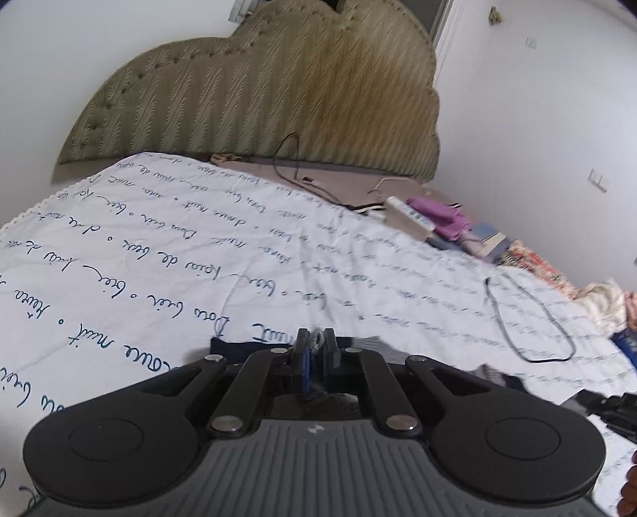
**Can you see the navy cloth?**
Yes

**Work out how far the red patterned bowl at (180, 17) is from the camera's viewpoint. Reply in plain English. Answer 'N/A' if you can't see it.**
N/A

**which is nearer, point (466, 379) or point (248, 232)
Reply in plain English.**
Between point (466, 379) and point (248, 232), the one that comes first in depth is point (466, 379).

